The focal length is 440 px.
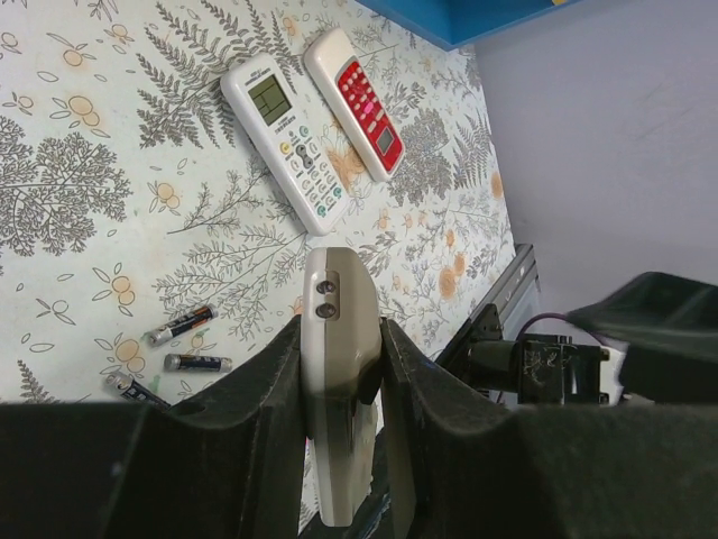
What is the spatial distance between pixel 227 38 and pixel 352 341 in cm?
27.1

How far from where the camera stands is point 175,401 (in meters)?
0.262

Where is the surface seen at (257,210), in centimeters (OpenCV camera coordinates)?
(-6.6, -4.5, 31.4)

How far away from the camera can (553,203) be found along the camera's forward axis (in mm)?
695

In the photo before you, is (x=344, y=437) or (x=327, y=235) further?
(x=327, y=235)

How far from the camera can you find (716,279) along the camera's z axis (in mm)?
616

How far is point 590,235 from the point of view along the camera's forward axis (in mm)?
685

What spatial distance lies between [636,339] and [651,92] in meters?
0.557

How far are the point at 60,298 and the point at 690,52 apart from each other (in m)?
0.691

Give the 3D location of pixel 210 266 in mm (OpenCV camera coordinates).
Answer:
(-90, -4, 283)

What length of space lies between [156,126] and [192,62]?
5.3 centimetres

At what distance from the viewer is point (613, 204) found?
2.120ft

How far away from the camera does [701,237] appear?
0.602m

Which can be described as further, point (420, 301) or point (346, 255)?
point (420, 301)

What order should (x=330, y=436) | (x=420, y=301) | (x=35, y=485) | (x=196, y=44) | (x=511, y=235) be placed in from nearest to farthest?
(x=35, y=485) < (x=330, y=436) < (x=196, y=44) < (x=420, y=301) < (x=511, y=235)

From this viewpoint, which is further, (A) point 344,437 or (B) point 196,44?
(B) point 196,44

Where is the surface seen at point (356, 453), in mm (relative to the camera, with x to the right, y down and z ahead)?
(2, 56, 137)

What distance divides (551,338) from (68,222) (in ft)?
1.481

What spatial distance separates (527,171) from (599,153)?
0.337 ft

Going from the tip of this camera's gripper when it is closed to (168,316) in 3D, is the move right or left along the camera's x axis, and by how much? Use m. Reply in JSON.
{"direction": "left", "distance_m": 0.107}

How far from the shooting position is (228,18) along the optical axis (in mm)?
299

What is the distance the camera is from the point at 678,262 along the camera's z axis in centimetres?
63.4

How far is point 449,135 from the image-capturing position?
1.781ft

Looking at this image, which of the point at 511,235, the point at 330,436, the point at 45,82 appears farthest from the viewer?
the point at 511,235

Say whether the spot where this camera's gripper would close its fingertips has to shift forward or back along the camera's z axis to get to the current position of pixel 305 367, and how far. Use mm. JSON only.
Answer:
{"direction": "back", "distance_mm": 38}

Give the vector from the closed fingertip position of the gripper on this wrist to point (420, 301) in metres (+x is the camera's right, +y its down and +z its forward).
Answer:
(0.077, 0.012, 0.330)

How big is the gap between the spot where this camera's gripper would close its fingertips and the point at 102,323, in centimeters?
15.5
